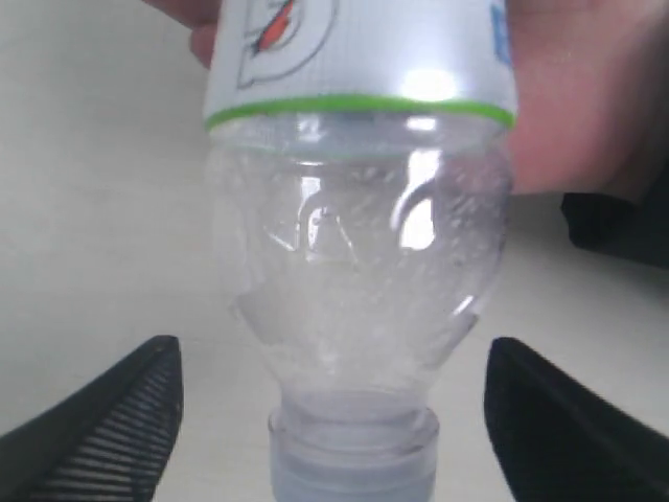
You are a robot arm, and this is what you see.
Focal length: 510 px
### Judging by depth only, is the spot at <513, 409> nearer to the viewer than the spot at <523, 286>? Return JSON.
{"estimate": true}

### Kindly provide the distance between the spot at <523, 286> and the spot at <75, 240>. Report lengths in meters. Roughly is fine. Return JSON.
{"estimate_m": 0.18}

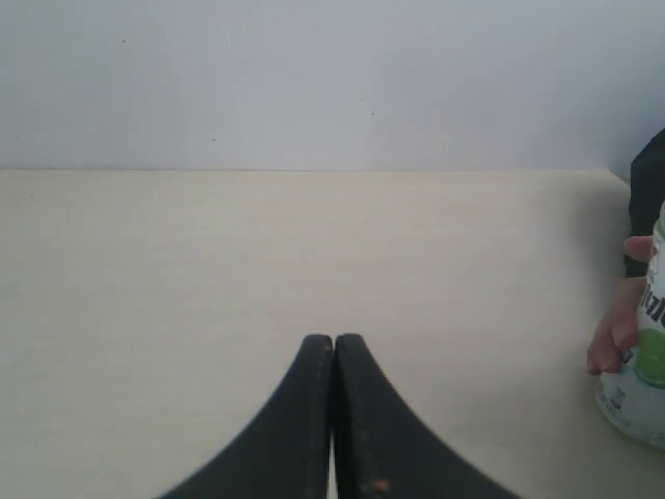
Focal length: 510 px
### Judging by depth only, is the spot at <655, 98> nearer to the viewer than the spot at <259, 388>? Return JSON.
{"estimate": false}

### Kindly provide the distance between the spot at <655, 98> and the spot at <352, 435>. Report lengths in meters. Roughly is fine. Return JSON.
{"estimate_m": 0.75}

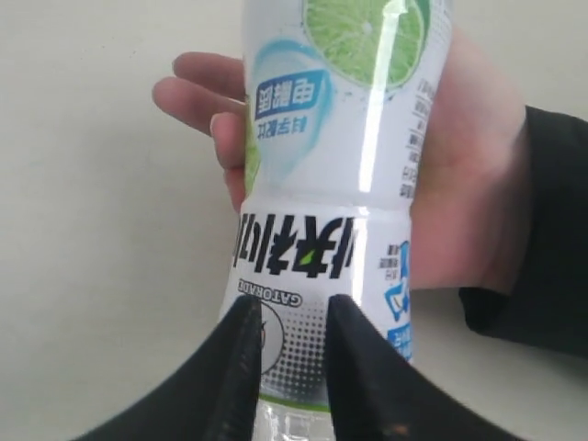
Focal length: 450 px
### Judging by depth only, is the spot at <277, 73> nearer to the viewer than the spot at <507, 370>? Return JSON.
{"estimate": true}

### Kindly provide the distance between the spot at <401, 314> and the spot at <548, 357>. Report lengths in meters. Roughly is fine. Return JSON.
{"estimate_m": 0.14}

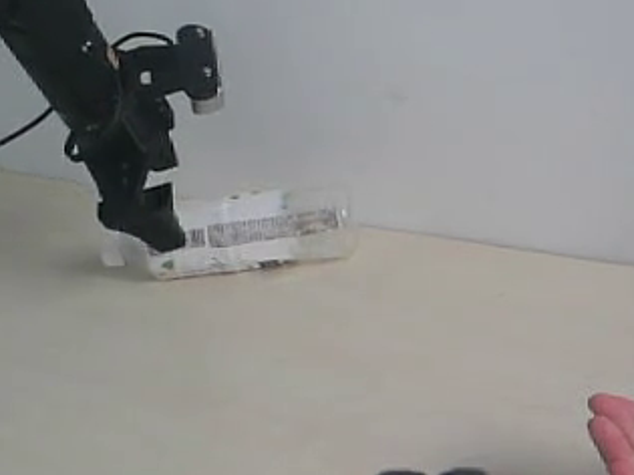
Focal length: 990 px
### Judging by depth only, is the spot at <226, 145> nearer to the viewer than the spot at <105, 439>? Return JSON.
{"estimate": false}

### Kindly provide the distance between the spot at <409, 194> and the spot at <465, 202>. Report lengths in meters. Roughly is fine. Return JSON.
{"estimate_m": 0.06}

